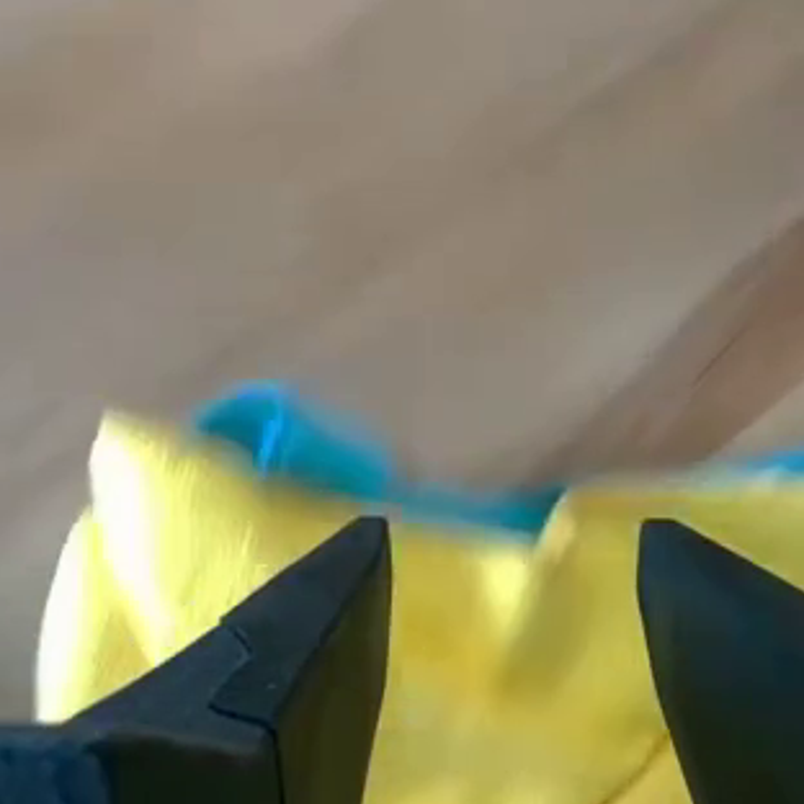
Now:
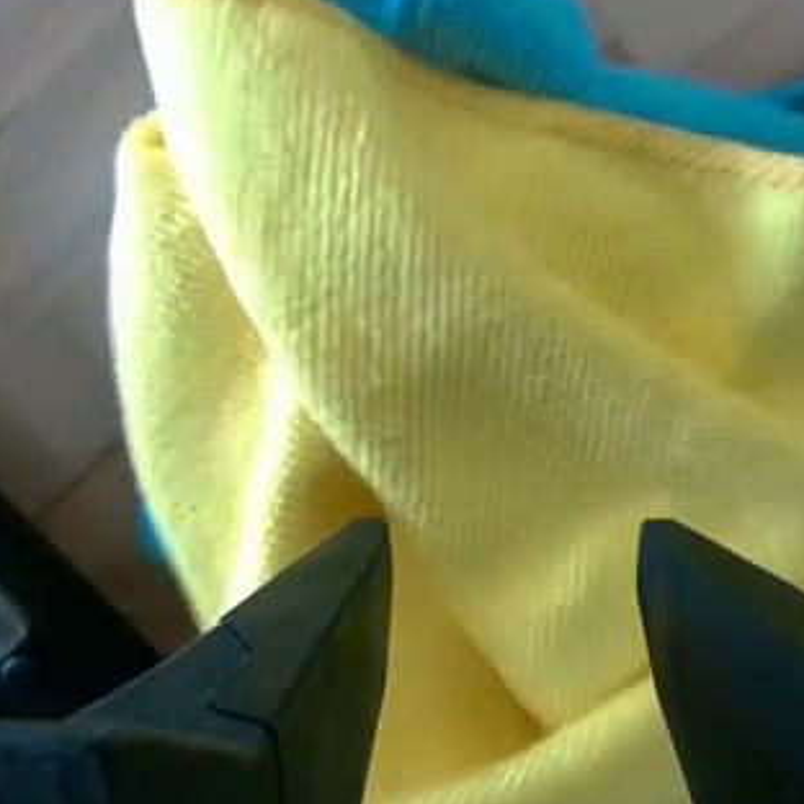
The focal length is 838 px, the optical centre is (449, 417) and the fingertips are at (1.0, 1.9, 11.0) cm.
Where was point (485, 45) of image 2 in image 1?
[330, 467]
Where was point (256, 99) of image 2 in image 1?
[181, 504]
